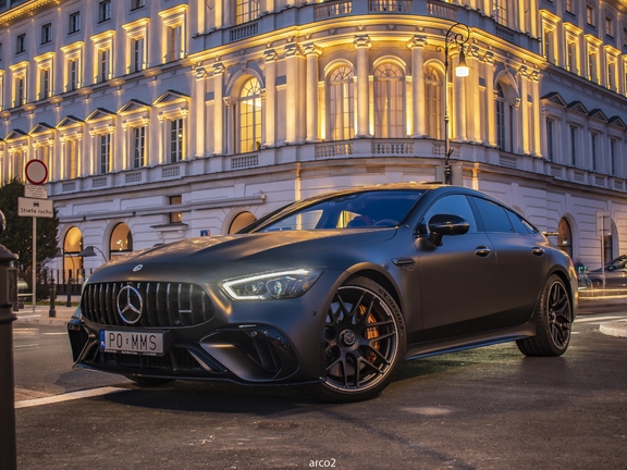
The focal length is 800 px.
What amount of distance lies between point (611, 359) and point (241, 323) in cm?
417

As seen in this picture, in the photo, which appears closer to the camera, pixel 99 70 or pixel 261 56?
pixel 261 56

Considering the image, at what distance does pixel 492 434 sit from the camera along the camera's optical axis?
3.95 meters

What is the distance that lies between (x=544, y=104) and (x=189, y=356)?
34.3 m

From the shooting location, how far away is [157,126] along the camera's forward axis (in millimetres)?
36771

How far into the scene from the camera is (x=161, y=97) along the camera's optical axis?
36.1 m

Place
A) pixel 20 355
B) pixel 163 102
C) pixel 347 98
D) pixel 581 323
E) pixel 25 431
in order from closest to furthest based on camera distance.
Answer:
pixel 25 431 < pixel 20 355 < pixel 581 323 < pixel 347 98 < pixel 163 102

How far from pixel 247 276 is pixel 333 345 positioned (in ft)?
2.23

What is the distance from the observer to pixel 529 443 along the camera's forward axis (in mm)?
3765

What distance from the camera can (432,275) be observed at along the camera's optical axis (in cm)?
572

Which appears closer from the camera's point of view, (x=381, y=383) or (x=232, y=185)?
(x=381, y=383)

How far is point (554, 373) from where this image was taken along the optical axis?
6.20 m

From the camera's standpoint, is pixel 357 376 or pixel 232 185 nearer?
pixel 357 376

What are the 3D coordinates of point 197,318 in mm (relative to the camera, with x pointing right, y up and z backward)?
(-679, -488, -4663)

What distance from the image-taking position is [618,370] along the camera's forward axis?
21.2 feet

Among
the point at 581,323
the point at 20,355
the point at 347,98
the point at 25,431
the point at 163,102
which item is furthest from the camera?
the point at 163,102

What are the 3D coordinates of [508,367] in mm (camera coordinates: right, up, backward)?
(1622, -1098, -6608)

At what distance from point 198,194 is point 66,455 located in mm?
30284

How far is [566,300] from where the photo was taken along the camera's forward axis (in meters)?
7.62

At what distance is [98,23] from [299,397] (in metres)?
38.9

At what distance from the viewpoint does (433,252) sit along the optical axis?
5806 millimetres

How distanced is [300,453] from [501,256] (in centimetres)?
349

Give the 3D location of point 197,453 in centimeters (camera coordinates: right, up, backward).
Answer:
(-53, -100, -365)
